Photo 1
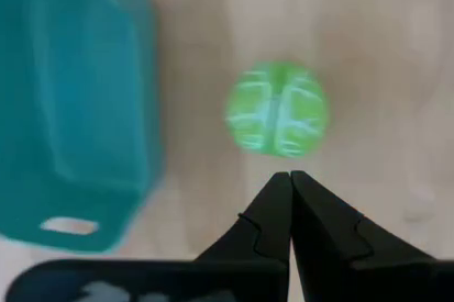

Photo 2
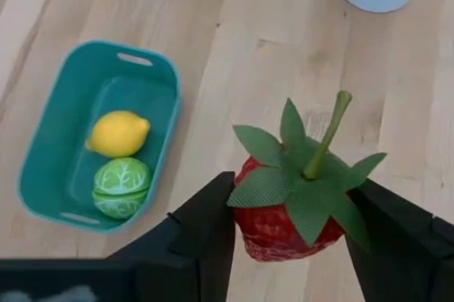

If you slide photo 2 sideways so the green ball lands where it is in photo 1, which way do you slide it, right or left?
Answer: right
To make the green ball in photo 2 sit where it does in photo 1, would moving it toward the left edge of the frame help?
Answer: no
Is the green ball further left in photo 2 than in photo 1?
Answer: yes
